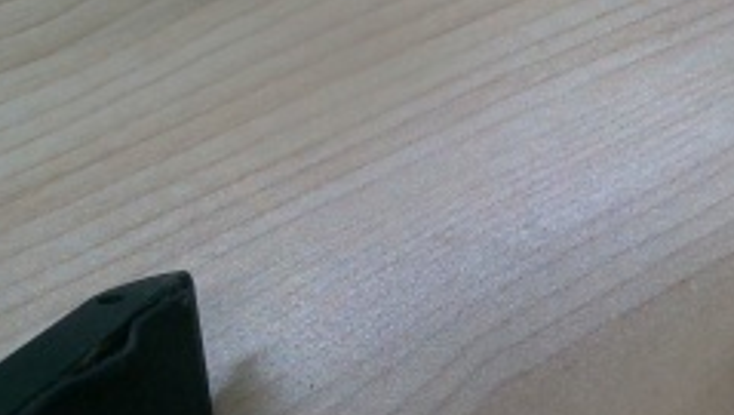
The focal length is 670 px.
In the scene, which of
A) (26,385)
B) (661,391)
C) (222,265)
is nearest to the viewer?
(26,385)

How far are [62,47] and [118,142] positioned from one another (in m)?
0.028

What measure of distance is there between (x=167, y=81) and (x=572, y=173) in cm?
7.7

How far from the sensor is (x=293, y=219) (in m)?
0.115

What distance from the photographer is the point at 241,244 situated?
11.4 centimetres

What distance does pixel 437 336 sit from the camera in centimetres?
10.1

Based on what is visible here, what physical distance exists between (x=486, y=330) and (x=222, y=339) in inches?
1.60

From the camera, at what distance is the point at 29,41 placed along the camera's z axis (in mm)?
143

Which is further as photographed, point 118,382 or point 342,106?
point 342,106

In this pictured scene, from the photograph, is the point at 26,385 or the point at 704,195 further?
the point at 704,195

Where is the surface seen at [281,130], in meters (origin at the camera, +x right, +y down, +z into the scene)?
(-0.015, -0.014, 0.125)

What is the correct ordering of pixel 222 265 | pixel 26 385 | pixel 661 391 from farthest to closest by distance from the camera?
1. pixel 222 265
2. pixel 661 391
3. pixel 26 385

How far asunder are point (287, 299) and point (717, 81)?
8.8 centimetres

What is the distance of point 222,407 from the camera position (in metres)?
0.100

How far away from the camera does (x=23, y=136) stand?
131 millimetres

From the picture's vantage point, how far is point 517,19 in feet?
0.434

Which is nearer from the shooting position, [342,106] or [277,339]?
[277,339]

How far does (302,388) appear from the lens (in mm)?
100

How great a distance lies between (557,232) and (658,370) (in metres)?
0.027

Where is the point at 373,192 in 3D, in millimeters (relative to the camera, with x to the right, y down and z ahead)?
(1, -2, 116)

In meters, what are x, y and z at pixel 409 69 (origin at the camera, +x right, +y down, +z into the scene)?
(0.009, -0.026, 0.129)

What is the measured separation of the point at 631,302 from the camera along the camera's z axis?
0.100 m

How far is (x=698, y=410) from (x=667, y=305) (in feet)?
0.055
